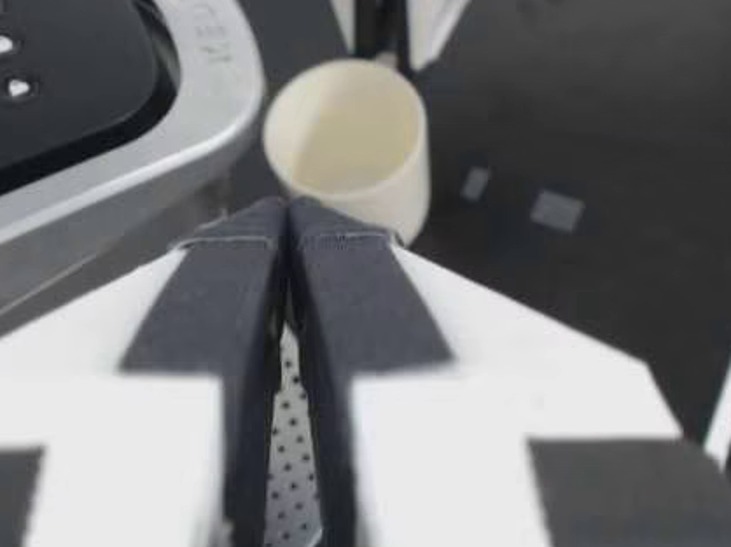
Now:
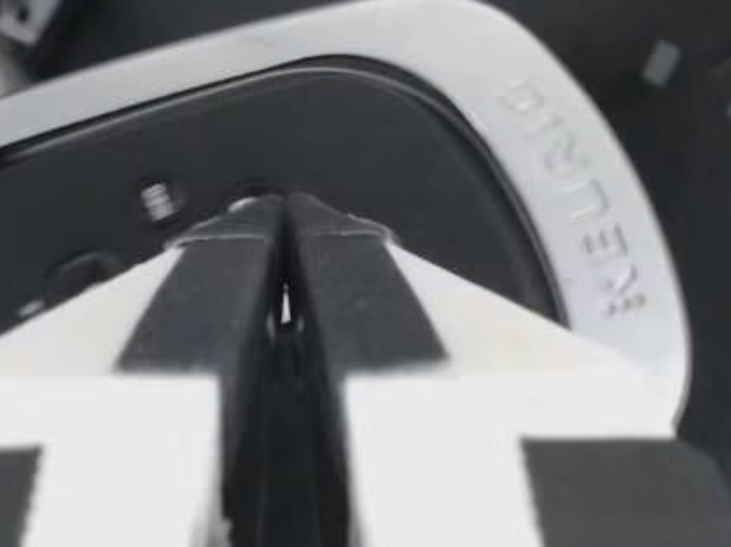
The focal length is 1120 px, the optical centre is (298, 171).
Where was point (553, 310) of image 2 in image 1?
[171, 62]
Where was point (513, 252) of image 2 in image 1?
[146, 29]
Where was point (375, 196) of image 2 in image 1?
[63, 0]
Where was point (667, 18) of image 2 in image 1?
[479, 151]
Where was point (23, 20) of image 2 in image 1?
out of view
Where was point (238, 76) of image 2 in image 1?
out of view
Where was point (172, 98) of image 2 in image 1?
out of view
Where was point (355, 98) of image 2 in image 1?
out of view
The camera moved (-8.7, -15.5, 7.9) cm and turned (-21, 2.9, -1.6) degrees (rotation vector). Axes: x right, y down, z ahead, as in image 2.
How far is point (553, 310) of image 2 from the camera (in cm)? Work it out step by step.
In image 1: (171, 62)
Lens distortion: small
Without the rotation = (171, 62) rotated by (21, -2.9, 1.6) degrees = (104, -397)
Disparity in y = -397 - 310 = -707 px
Pixels from centre = -397 - 171 = -568 px
Depth = (focal length × move down - pixels from centre × move ahead) / disparity = (1120 × (-15.5) - (-568) × 7.9) / (-707) = (-17360 - (-4487.2)) / (-707) = -12872.8 / (-707) = 18.2 cm
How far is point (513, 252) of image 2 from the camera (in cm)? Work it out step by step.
In image 1: (146, 29)
Lens distortion: small
Without the rotation = (146, 29) rotated by (21, -2.9, 1.6) degrees = (75, -440)
Disparity in y = -440 - 252 = -692 px
Pixels from centre = -440 - 171 = -611 px
Depth = (focal length × move down - pixels from centre × move ahead) / disparity = (1120 × (-15.5) - (-611) × 7.9) / (-692) = (-17360 - (-4826.9)) / (-692) = -12533.1 / (-692) = 18.1 cm
